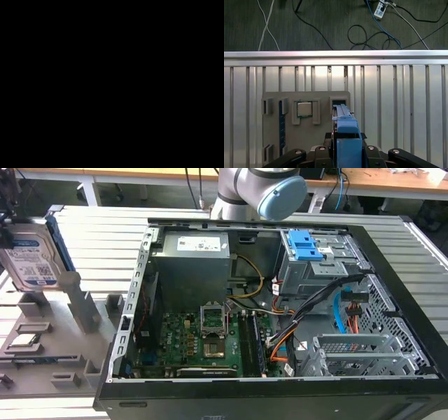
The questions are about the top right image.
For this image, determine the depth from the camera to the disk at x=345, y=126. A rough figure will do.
about 5 inches
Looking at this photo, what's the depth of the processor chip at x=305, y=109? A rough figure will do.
about 13 inches
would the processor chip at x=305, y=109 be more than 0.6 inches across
yes
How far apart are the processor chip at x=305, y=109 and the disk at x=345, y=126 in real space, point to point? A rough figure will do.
about 8 inches
